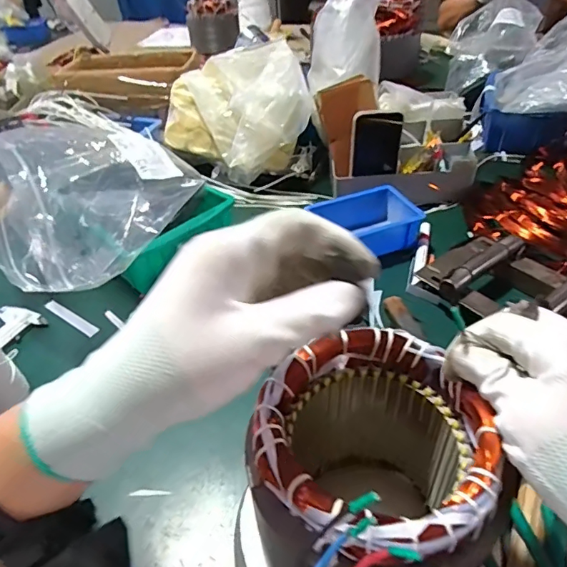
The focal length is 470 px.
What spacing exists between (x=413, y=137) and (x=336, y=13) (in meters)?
0.230

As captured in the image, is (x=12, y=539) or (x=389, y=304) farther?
(x=389, y=304)

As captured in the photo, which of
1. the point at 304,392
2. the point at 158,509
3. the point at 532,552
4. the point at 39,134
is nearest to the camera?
the point at 304,392

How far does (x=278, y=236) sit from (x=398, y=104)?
632 millimetres

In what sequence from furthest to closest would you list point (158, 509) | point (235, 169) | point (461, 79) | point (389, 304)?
point (461, 79)
point (235, 169)
point (389, 304)
point (158, 509)

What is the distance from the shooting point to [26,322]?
1.956ft

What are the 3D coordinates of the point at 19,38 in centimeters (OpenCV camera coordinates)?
(-92.3, -85.6, 164.2)

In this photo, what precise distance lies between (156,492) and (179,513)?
3.2cm

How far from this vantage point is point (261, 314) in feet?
0.691

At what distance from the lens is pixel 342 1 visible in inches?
28.99

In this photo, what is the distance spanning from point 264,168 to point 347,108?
186 mm

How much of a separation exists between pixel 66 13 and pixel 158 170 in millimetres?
758

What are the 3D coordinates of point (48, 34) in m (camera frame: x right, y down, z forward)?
(-0.878, -0.929, 1.751)

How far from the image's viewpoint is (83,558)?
231 millimetres

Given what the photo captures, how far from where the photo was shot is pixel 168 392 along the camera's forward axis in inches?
8.01

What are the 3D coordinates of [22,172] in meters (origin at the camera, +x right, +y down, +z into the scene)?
(-0.273, -0.116, 0.491)

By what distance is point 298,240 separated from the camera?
0.734 feet

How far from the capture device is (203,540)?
0.397m

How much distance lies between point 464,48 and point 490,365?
3.697 ft

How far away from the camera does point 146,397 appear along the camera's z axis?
0.203 m

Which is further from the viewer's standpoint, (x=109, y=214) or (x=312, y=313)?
(x=109, y=214)

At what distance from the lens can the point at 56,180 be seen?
66.0cm

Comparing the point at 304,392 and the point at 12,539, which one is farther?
the point at 304,392
